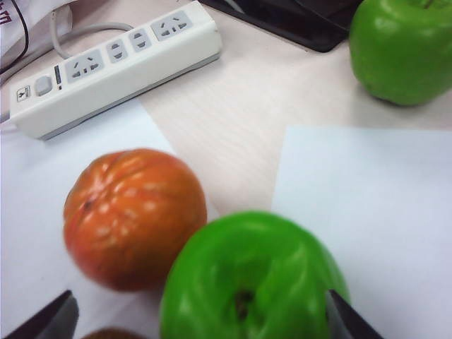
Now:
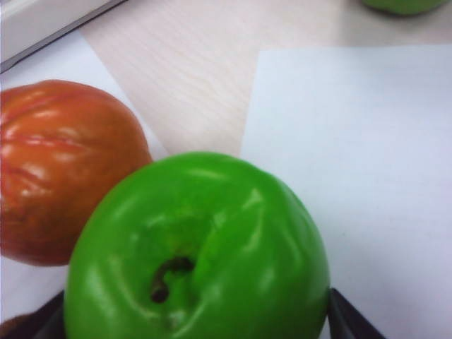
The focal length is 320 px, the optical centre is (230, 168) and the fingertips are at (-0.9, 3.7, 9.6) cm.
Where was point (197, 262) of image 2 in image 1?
[256, 294]
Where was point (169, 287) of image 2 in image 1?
[247, 311]
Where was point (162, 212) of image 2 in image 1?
[233, 256]
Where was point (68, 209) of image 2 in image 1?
[155, 246]
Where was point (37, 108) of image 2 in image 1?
[136, 170]
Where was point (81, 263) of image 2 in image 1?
[175, 291]
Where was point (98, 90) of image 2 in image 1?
[172, 156]
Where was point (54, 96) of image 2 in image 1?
[146, 162]
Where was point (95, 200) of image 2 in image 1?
[172, 240]
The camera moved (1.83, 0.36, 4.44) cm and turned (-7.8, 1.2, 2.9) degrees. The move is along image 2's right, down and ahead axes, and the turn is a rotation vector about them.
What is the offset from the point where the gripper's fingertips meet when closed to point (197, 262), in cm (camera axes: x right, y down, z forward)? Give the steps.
Same point in image 1: (256, 294)
Lens distortion: small
Corrected for the turn = (256, 294) rotated by (7.8, -1.2, -2.9) degrees = (253, 245)
Shift in x = 253 − 197 = 56 px
Pixels from centre = 253 − 230 = 23 px
Depth = (focal length × move right − pixels from centre × move ahead) ÷ shift = (320 × 1.83 − 23 × 4.44) ÷ 56 = (585.6 − 102.12) ÷ 56 = 483.48 ÷ 56 = 8.6 cm
Right of the camera = (x − centre x) × depth ÷ focal length = (197 − 230) × 8.6 ÷ 320 = -0.9 cm
Down from the camera = (y − centre y) × depth ÷ focal length = (262 − 168) × 8.6 ÷ 320 = 2.5 cm
Offset = (right, down, depth) − fingertips = (-0.9, 2.5, 8.6) − (-0.9, 3.7, 9.6) = (0.0, -1.2, -1.0) cm
If I closed now, would that point be between the fingertips? maybe
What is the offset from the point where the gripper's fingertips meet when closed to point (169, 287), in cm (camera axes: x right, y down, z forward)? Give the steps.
Same point in image 1: (247, 311)
Lens distortion: small
Corrected for the turn = (247, 311) rotated by (7.8, -1.2, -2.9) degrees = (245, 261)
Shift in x = 245 − 169 = 76 px
Pixels from centre = 245 − 230 = 15 px
Depth = (focal length × move right − pixels from centre × move ahead) ÷ shift = (320 × 1.83 − 15 × 4.44) ÷ 76 = (585.6 − 66.6) ÷ 76 = 519 ÷ 76 = 6.8 cm
Right of the camera = (x − centre x) × depth ÷ focal length = (169 − 230) × 6.8 ÷ 320 = -1.3 cm
Down from the camera = (y − centre y) × depth ÷ focal length = (287 − 168) × 6.8 ÷ 320 = 2.5 cm
Offset = (right, down, depth) − fingertips = (-1.3, 2.5, 6.8) − (-0.9, 3.7, 9.6) = (-0.4, -1.2, -2.8) cm
If I closed now, would that point be between the fingertips? no
